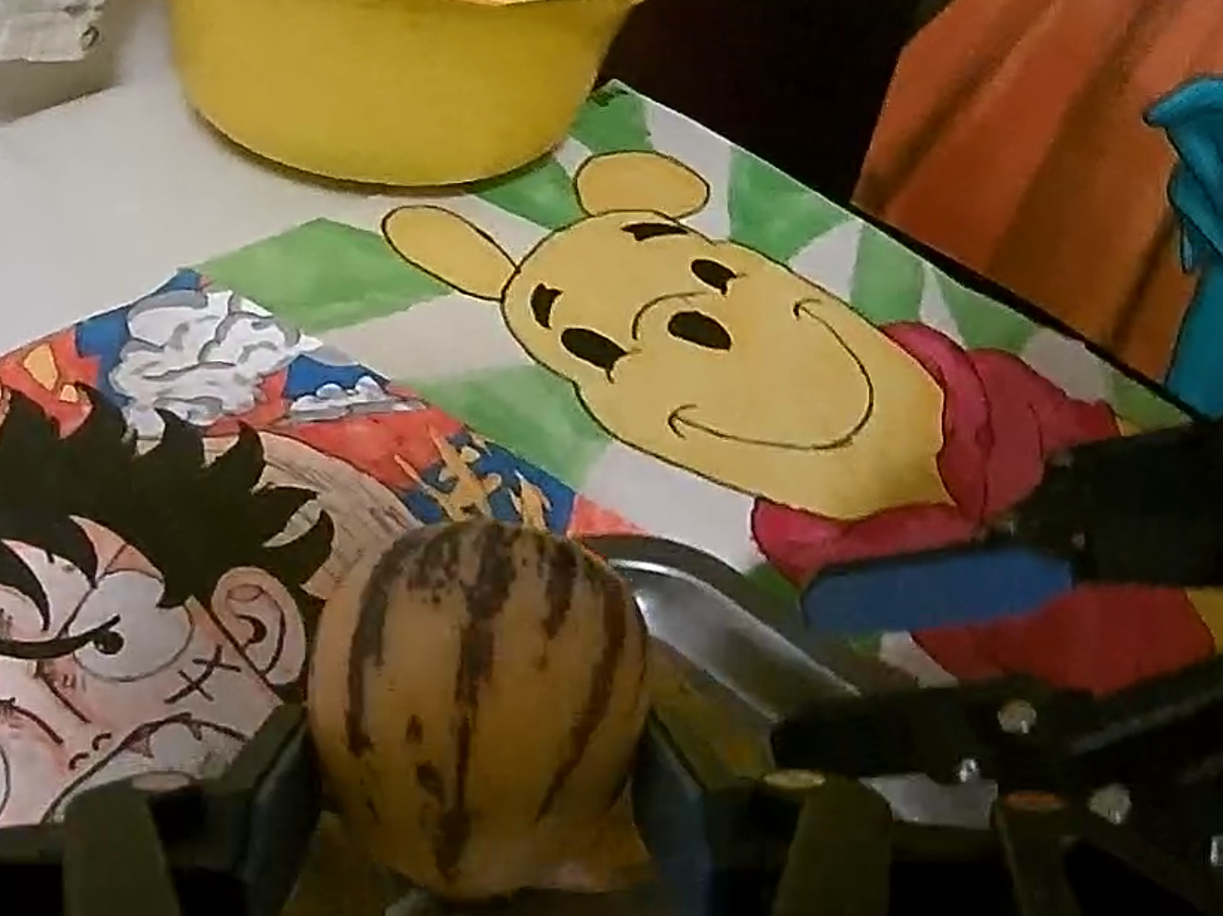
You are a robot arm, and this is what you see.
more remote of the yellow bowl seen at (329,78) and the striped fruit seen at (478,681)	The yellow bowl.
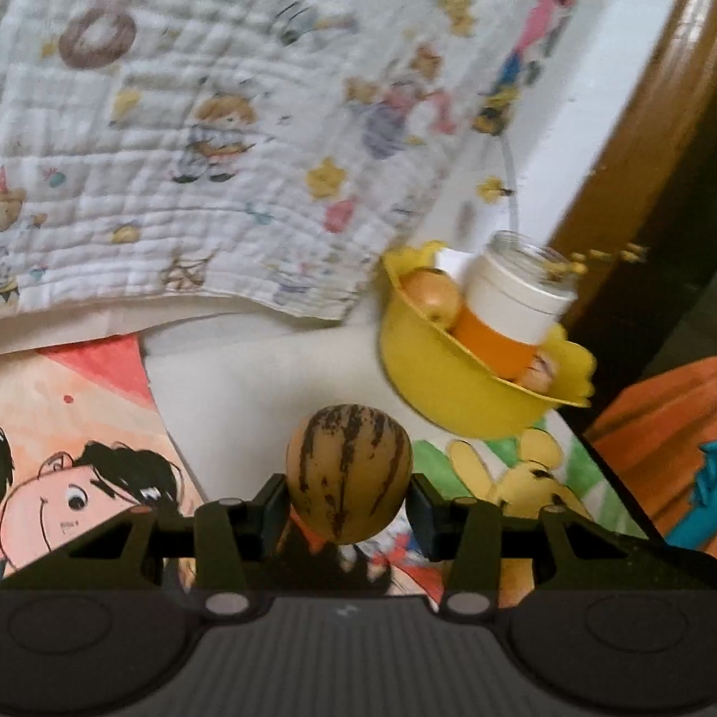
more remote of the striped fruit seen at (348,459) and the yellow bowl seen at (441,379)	The yellow bowl.
